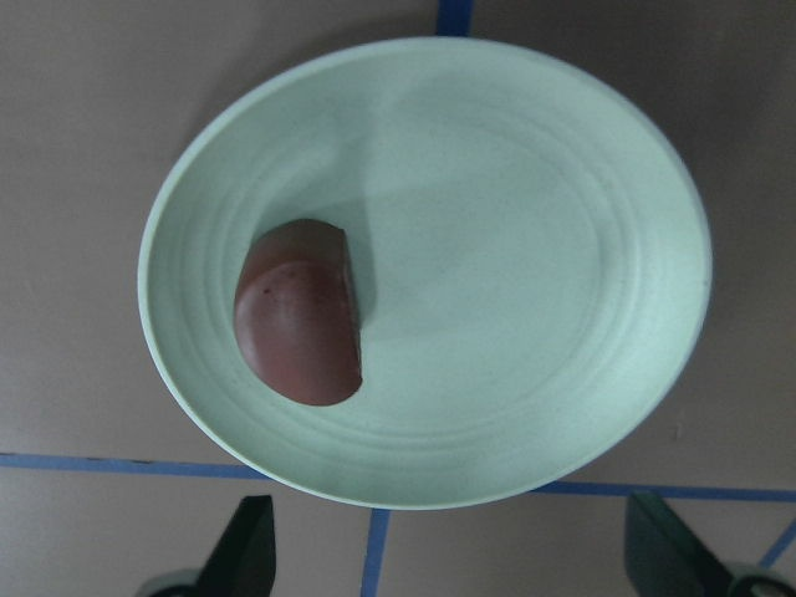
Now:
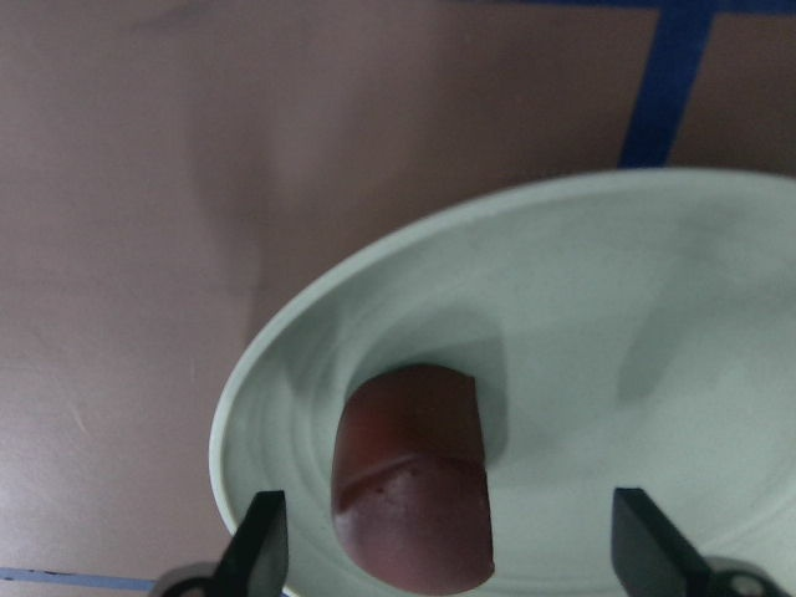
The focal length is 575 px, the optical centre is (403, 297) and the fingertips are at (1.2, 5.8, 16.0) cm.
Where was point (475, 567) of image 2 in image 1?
[345, 371]
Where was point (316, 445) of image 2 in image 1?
[226, 301]
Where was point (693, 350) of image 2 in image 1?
[503, 210]
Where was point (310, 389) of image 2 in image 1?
[219, 244]
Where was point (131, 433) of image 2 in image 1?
[73, 294]
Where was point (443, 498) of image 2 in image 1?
[313, 299]
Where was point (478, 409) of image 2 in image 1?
[350, 257]
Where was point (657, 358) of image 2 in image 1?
[479, 218]
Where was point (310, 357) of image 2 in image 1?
[217, 213]
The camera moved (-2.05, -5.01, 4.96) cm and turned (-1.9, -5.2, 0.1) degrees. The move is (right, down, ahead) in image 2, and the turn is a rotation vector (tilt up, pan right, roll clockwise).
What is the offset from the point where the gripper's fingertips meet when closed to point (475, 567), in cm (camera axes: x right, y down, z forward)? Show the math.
In image 1: (345, 371)
Lens distortion: small
With the camera's turn undone = (345, 371) rotated by (1.9, 5.2, -0.1) degrees = (398, 351)
Parallax in y = 351 - 567 = -216 px
Pixels from centre = 351 - 297 = 54 px
Depth = (focal length × move down - pixels from centre × move ahead) / parallax = (575 × (-5.01) - 54 × 4.96) / (-216) = (-2880.75 - 267.84) / (-216) = -3148.59 / (-216) = 14.6 cm
Right of the camera = (x - centre x) × depth / focal length = (475 - 403) × 14.6 / 575 = 1.8 cm
Down from the camera = (y - centre y) × depth / focal length = (567 - 297) × 14.6 / 575 = 6.9 cm
From the fingertips = (right, down, depth) - fingertips = (1.8, 6.9, 14.6) - (1.2, 5.8, 16.0) = (0.6, 1.1, -1.4) cm
Between the fingers? yes
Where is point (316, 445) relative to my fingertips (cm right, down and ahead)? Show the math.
In image 1: (226, 301)
Lens distortion: small
With the camera's turn undone = (226, 301) rotated by (1.9, 5.2, -0.1) degrees = (282, 282)
Parallax in y = 282 - 445 = -163 px
Pixels from centre = 282 - 297 = -15 px
Depth = (focal length × move down - pixels from centre × move ahead) / parallax = (575 × (-5.01) - (-15) × 4.96) / (-163) = (-2880.75 - (-74.4)) / (-163) = -2806.35 / (-163) = 17.2 cm
Right of the camera = (x - centre x) × depth / focal length = (316 - 403) × 17.2 / 575 = -2.6 cm
Down from the camera = (y - centre y) × depth / focal length = (445 - 297) × 17.2 / 575 = 4.4 cm
From the fingertips = (right, down, depth) - fingertips = (-2.6, 4.4, 17.2) - (1.2, 5.8, 16.0) = (-3.8, -1.4, 1.2) cm
Between the fingers? maybe
